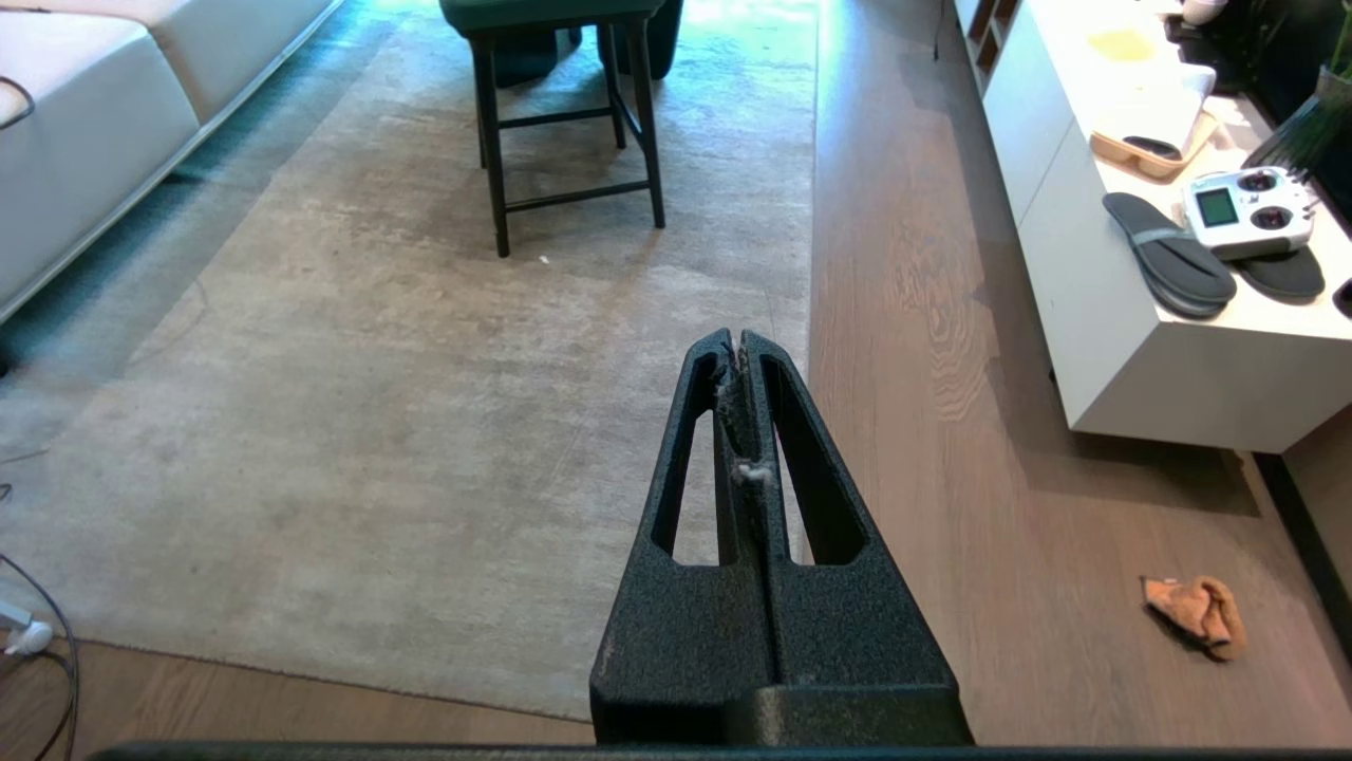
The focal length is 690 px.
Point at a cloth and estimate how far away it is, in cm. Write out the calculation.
Location: (1198, 614)
Endpoints: (1179, 630), (1219, 580)
Size in the image = √((1219 - 1179)² + (630 - 580)²) = 64 px
Physical size ≈ 10.5 cm
Distance = focal length × physical size / size in the image = 690 × 10.5 / 64 = 113.2 cm
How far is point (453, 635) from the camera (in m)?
1.118
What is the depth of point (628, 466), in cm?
131.9
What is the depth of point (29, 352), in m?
1.456
